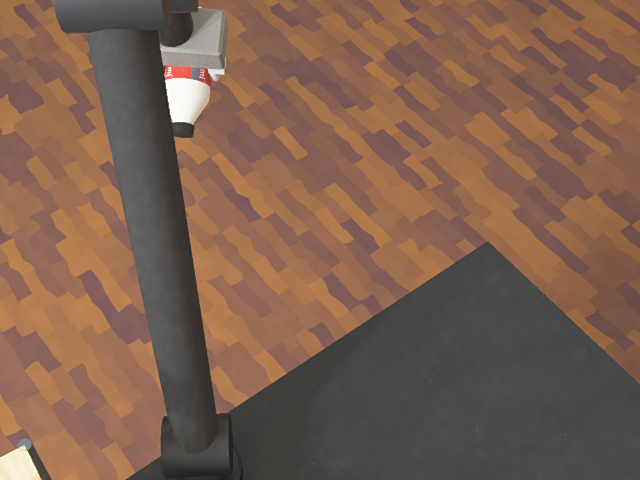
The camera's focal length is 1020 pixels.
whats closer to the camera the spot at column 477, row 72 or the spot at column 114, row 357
spot at column 114, row 357
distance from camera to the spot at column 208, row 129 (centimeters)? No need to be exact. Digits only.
286
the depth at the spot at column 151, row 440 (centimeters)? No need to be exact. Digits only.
229
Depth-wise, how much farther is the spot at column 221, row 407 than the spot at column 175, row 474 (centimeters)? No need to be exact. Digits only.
114
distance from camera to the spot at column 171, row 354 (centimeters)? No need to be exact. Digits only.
106
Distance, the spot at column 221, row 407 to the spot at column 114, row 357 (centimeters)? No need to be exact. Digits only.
29
